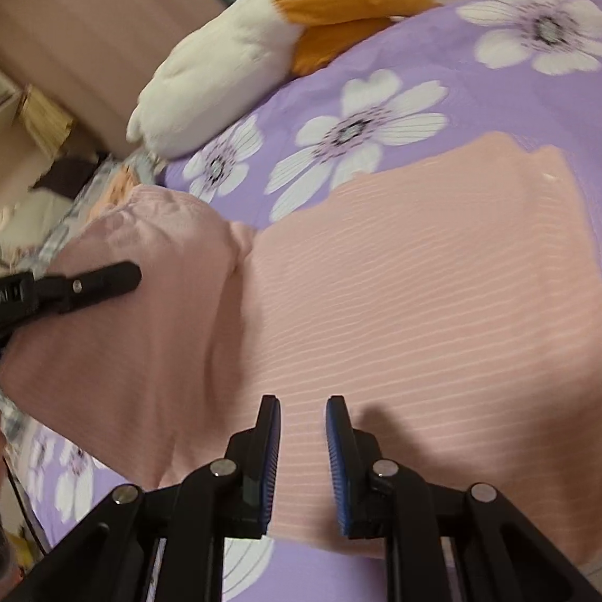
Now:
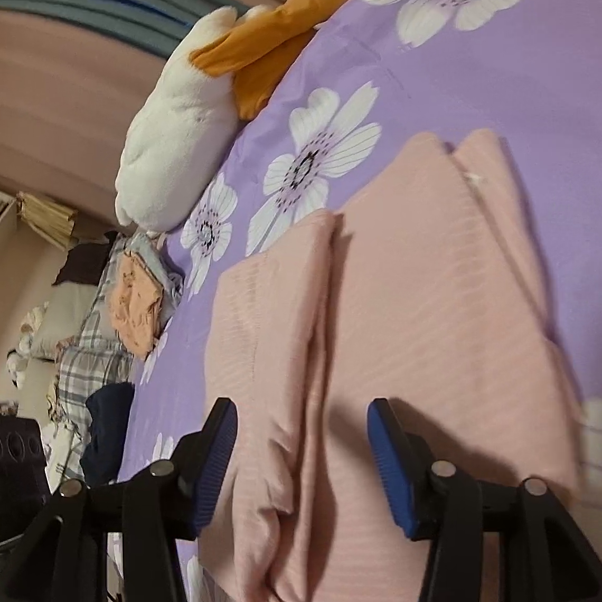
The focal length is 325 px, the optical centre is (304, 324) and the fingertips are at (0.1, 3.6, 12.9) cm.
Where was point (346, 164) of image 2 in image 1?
[405, 137]
